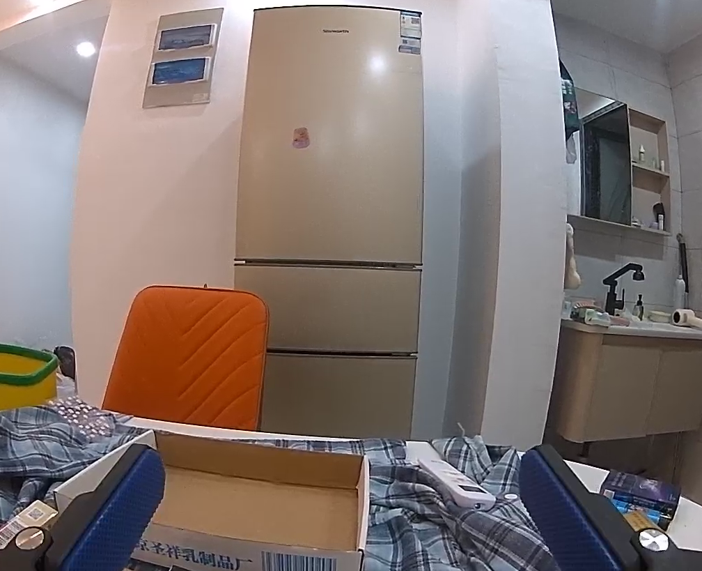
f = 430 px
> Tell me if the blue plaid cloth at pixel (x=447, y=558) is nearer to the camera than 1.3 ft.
Yes.
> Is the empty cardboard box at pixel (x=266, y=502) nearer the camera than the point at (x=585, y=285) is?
Yes.
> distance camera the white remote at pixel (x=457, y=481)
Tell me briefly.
Approximately 1.2 ft.
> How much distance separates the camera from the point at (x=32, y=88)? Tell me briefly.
Depth: 7.9 ft.
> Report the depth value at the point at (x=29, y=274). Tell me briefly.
Looks like 8.7 ft.
